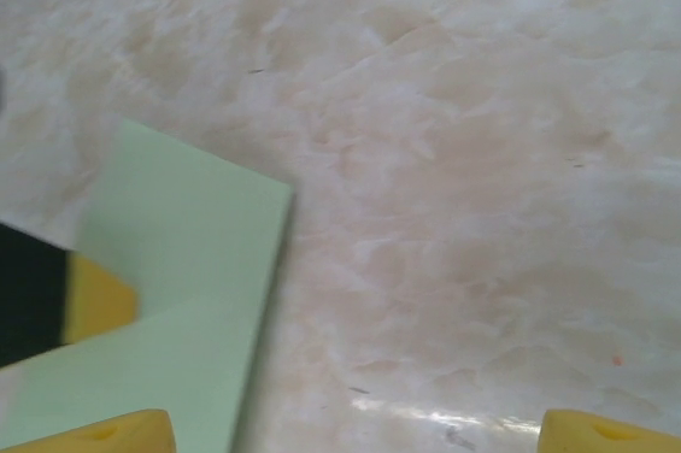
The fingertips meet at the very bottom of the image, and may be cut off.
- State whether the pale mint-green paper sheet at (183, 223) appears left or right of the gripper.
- left
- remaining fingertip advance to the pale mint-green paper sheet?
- 0.150 m
